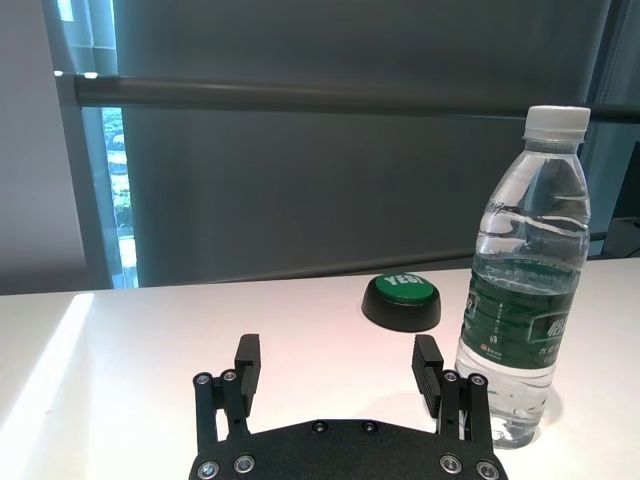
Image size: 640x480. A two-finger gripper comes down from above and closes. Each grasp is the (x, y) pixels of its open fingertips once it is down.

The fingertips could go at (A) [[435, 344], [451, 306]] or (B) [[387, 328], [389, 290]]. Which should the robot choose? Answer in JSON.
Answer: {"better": "B", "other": "slips"}

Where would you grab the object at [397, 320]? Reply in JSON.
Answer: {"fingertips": [[360, 300], [443, 315]]}

